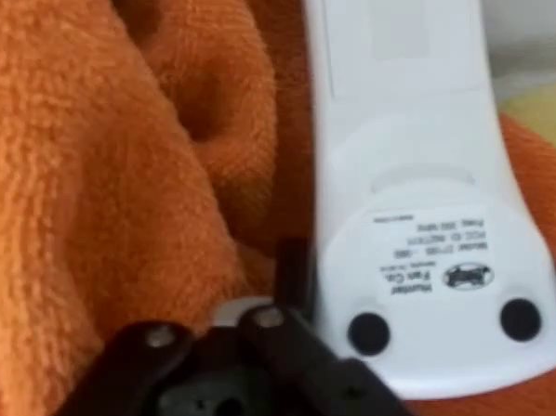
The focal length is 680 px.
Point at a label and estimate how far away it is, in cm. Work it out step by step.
Location: (431, 242)
Endpoints: (376, 257), (491, 248)
Apparent size = sqrt((491 - 376)^2 + (257 - 248)^2) = 115 px
Actual size: about 2.5 cm
Depth = focal length * actual size / apparent size = 680 * 2.5 / 115 = 14.8 cm
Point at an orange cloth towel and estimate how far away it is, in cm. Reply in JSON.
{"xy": [9, 114], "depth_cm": 11.5}
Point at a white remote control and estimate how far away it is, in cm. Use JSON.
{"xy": [439, 303], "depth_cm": 14.3}
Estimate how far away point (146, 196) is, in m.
0.135
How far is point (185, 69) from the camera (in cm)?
15.9
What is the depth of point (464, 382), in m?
0.139
